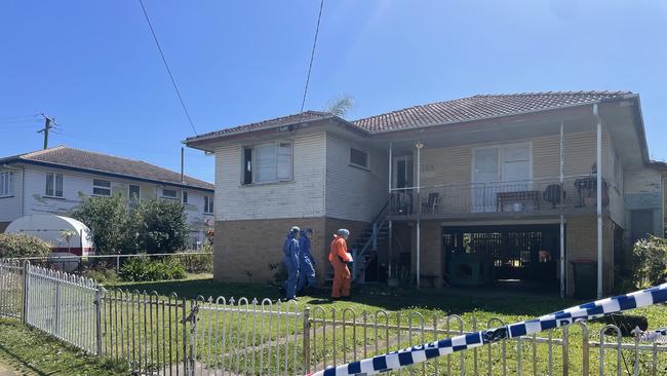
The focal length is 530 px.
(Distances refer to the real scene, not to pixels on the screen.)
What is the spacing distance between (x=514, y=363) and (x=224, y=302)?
3617 mm

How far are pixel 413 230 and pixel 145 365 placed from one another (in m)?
11.8

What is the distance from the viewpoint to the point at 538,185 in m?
15.4

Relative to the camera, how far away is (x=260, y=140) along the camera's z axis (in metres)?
17.3

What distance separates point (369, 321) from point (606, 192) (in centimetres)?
854

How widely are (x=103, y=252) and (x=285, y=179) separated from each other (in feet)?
33.2

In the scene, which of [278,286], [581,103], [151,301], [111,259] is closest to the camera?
[151,301]

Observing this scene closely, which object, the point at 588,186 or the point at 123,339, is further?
the point at 588,186

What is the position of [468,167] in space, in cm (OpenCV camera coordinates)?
(425, -63, 1666)

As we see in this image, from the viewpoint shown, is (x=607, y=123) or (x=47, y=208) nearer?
(x=607, y=123)

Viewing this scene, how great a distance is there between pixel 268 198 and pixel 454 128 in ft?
20.8

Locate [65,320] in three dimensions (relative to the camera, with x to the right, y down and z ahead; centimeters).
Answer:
(-409, 201, 807)

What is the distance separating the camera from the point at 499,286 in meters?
17.8

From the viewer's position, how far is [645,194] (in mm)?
22062

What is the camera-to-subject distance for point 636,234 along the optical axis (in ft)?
74.2

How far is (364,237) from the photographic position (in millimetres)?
17469

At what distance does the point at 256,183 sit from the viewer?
17547mm

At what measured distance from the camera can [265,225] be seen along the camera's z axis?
1716 centimetres

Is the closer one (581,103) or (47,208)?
(581,103)

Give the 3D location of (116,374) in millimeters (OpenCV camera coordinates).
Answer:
(-2658, 2281, 6484)

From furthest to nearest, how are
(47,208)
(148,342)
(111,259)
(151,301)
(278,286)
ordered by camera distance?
(47,208), (111,259), (278,286), (148,342), (151,301)

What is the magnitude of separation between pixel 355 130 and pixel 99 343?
10490mm

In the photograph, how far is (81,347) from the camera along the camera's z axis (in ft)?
24.7
